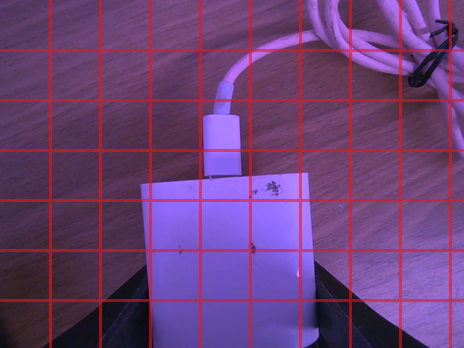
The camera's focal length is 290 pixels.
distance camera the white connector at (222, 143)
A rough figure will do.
~8 cm

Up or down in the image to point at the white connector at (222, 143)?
Up

